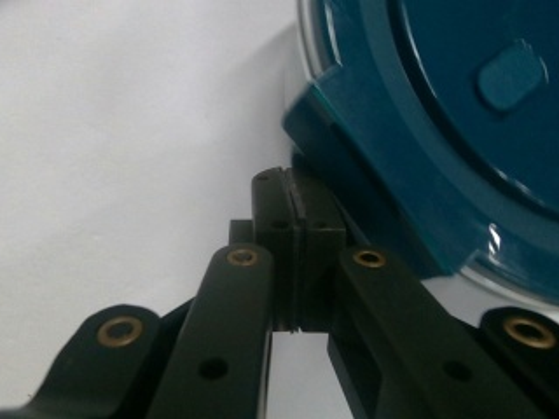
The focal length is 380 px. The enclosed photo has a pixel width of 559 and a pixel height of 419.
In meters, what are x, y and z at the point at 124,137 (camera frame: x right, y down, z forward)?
(-0.055, -0.026, 0.131)

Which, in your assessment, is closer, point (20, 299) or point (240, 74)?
point (20, 299)

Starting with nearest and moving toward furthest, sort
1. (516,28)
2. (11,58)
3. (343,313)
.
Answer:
(343,313)
(516,28)
(11,58)

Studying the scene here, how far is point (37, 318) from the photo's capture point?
11.0 cm

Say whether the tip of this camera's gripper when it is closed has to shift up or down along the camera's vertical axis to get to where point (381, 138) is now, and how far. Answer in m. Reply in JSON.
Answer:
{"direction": "up", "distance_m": 0.023}

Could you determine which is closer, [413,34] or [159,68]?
[413,34]

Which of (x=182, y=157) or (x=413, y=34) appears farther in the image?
(x=182, y=157)

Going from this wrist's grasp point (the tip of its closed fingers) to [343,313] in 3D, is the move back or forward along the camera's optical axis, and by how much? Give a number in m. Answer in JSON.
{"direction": "back", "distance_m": 0.036}

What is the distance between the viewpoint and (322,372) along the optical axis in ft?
0.443

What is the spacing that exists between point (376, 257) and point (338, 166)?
0.028 m

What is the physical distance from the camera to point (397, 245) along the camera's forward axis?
0.317 ft

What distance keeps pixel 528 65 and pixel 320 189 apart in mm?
63

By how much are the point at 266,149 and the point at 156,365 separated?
0.103m

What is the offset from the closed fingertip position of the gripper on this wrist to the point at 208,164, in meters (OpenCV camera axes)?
(-0.030, -0.023, 0.026)

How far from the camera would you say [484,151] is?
98mm

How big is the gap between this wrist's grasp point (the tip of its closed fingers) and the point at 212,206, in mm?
37

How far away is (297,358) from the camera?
0.133 metres

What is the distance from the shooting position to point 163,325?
63 mm

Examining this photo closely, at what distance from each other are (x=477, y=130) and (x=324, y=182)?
40 millimetres

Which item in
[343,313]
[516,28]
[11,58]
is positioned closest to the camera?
[343,313]

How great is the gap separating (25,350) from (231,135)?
98 mm

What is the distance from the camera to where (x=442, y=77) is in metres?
0.097

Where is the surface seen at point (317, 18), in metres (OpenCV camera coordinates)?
(0.009, -0.046, 0.092)

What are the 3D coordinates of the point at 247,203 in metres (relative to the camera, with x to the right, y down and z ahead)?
(-0.012, -0.002, 0.140)

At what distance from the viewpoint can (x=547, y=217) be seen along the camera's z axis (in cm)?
10.4

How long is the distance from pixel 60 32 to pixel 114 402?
136 millimetres

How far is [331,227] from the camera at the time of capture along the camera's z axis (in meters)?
0.083
